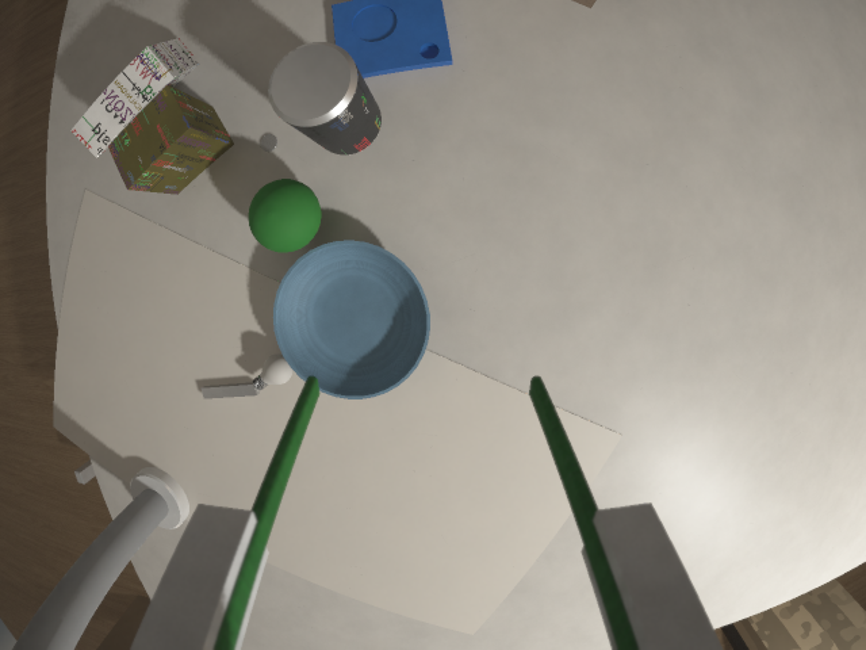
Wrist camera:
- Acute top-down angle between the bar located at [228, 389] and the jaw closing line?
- 7 degrees
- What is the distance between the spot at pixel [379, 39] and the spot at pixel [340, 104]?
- 15.5cm
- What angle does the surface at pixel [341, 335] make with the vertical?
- 90 degrees
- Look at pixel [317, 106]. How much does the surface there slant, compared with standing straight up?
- 90 degrees
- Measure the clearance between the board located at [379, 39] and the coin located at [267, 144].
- 8.3cm
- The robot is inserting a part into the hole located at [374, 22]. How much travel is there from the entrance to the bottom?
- 0.3cm
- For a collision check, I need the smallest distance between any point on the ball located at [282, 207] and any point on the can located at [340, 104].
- 3.7cm
